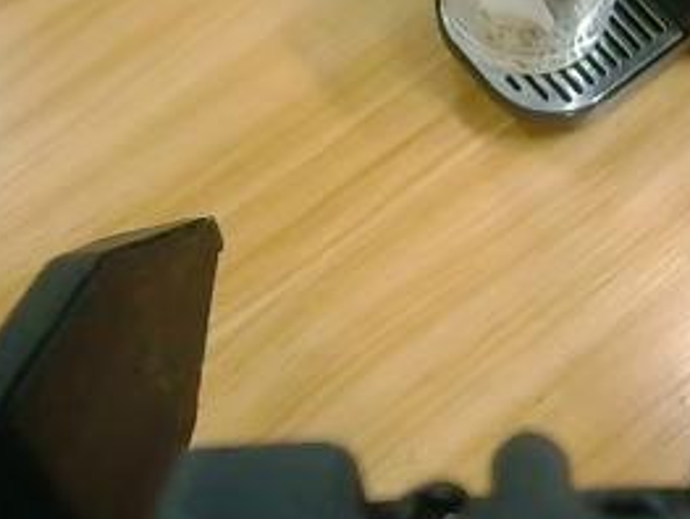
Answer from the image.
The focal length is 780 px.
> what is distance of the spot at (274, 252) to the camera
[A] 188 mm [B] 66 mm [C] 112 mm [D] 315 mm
D
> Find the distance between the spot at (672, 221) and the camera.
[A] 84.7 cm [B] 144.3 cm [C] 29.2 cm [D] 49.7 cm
C
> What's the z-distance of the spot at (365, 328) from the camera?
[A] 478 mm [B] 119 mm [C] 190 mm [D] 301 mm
D
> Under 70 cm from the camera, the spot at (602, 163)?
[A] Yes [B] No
A
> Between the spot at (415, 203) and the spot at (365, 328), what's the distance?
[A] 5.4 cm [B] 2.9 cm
A
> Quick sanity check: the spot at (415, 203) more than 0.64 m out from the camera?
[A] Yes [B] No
B
